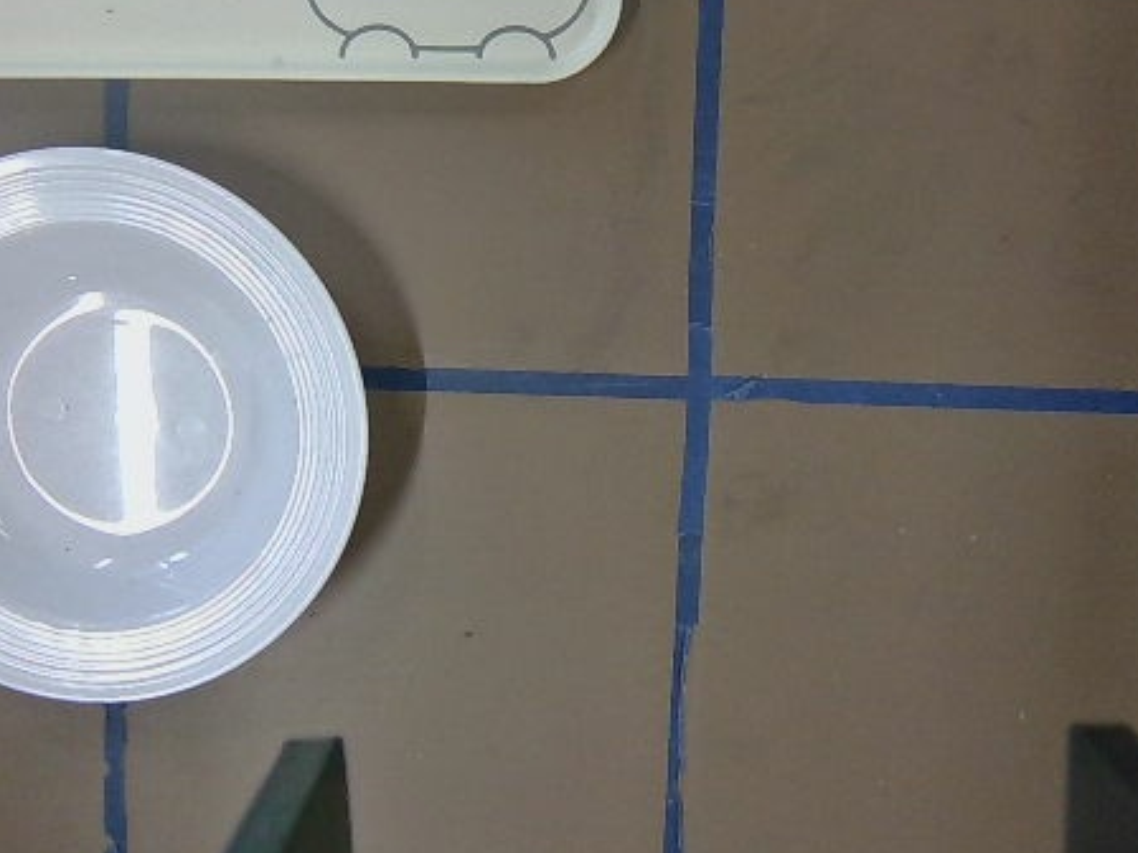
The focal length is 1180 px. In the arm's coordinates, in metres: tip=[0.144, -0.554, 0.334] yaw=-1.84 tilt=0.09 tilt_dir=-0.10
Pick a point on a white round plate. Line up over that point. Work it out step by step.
White round plate: pixel (90, 389)
Spot straight below the gripper: (657, 450)
Error right in the picture ~ -0.236 m
Error up in the picture ~ 0.031 m
Picture right, in the arm's axes = (cos(yaw), sin(yaw)) = (cos(-1.84), sin(-1.84)) = (-0.266, -0.964)
Picture up, in the arm's axes = (-sin(yaw), cos(yaw)) = (0.964, -0.266)
Move = error right * picture right + error up * picture up = -0.236 * (-0.266, -0.964) + 0.031 * (0.964, -0.266) = (0.093, 0.219) m
Goal = tip + move = (0.144, -0.554) + (0.093, 0.219) = (0.237, -0.335) m
Length of the move = sqrt(0.093**2 + 0.219**2) = 0.238 m
Lined up to begin with (within 0.02 m)? 0.238 >= 0.02, so no
